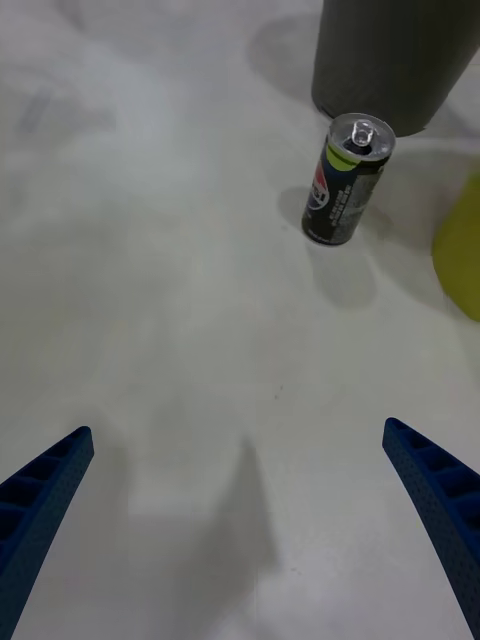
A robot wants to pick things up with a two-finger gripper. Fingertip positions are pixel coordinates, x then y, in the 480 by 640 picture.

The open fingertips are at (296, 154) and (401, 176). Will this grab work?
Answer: Yes

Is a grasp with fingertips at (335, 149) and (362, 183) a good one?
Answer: No

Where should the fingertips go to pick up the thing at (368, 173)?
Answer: [[307, 150], [391, 182]]

